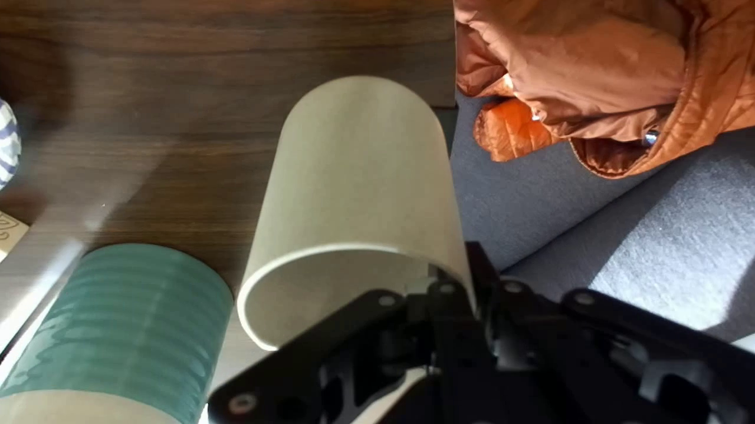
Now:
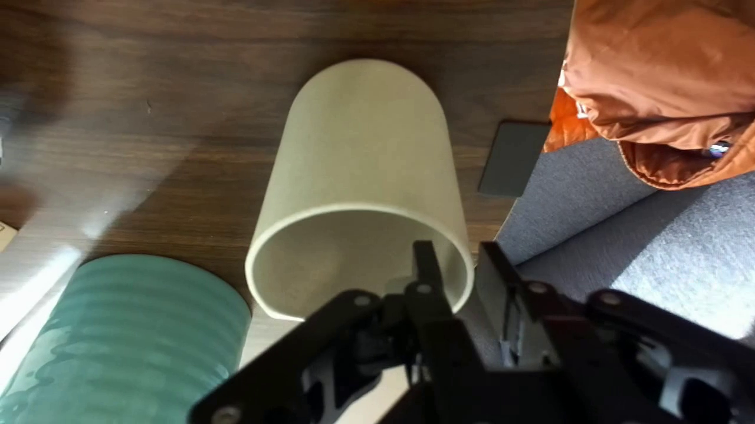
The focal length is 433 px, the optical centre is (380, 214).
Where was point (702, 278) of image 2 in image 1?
[675, 268]
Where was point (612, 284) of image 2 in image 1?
[593, 280]
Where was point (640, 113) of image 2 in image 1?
[584, 111]
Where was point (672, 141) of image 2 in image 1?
[613, 134]
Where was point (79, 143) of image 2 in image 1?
[80, 145]
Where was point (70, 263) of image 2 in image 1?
[74, 255]
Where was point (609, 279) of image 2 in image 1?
[589, 276]
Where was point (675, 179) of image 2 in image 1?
[619, 168]
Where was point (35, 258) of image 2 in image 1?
[44, 252]
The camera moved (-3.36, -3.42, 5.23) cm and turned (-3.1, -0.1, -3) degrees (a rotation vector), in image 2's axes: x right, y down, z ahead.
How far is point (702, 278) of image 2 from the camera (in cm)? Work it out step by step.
Same point in image 1: (675, 268)
Lens distortion: small
Corrected for the turn = (675, 268) rotated by (3.1, 0.1, 3) degrees = (672, 260)
Disparity in x = 672 − 702 = -30 px
Pixels from centre = 672 − 380 = 292 px
Depth = (focal length × move right − pixels from centre × move ahead) / disparity = (433 × (-3.36) − 292 × 5.23) / (-30) = (-1454.88 − 1527.16) / (-30) = -2982.04 / (-30) = 99.4 cm
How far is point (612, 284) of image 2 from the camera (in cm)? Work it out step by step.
Same point in image 1: (593, 280)
Lens distortion: small
Corrected for the turn = (593, 280) rotated by (3.1, 0.1, 3) degrees = (589, 267)
Disparity in x = 589 − 612 = -23 px
Pixels from centre = 589 − 380 = 209 px
Depth = (focal length × move right − pixels from centre × move ahead) / disparity = (433 × (-3.36) − 209 × 5.23) / (-23) = (-1454.88 − 1093.07) / (-23) = -2547.95 / (-23) = 110.8 cm
